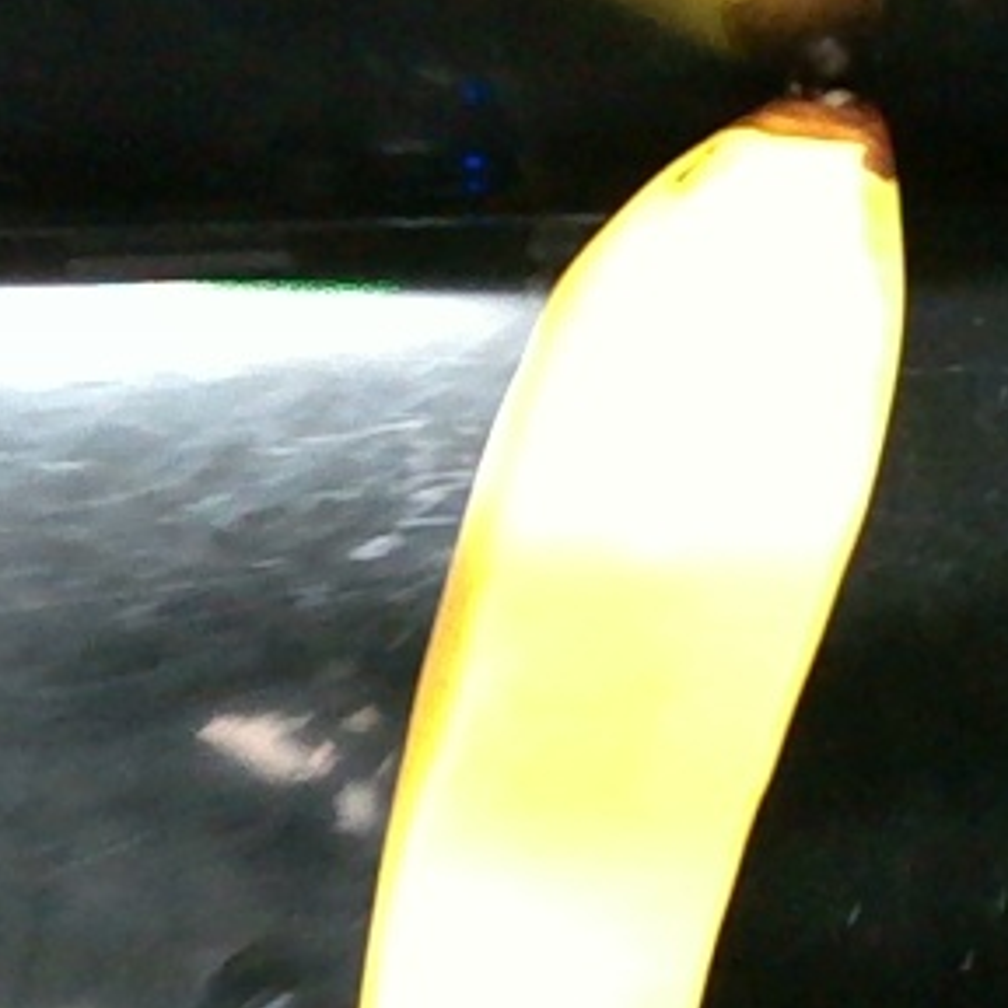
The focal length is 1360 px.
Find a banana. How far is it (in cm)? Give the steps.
Position in the image: (677, 474)
Edges: (414, 707), (760, 795)
Span in pixels = sqrt((760 - 414)^2 + (795 - 707)^2) = 357 px
Real span ≈ 3.4 cm
Depth = focal length * real span / span in pixels = 1360 * 3.4 / 357 = 13.0 cm
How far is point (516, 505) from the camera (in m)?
0.12
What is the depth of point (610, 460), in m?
0.12
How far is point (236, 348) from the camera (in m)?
0.18
